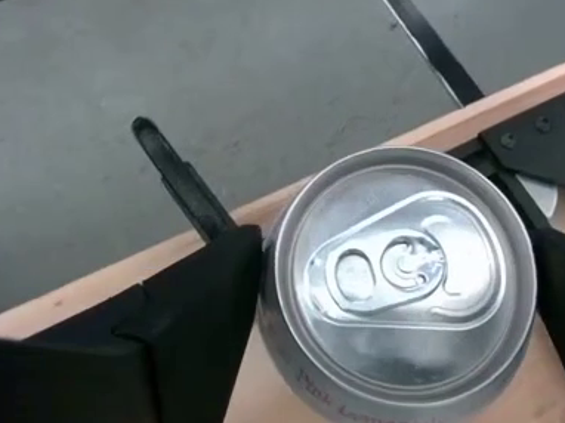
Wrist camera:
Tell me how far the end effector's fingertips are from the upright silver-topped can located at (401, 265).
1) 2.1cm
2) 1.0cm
2

